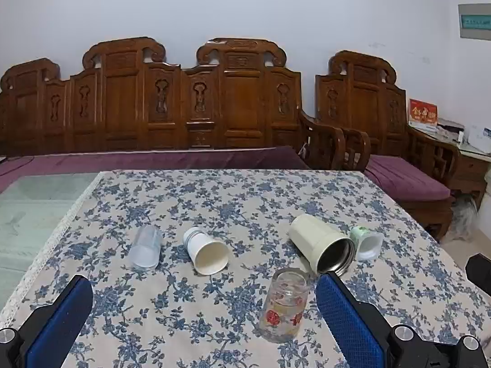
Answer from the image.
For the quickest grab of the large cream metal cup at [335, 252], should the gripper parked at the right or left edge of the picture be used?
right
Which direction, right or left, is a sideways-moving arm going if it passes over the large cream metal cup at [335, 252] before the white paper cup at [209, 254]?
left
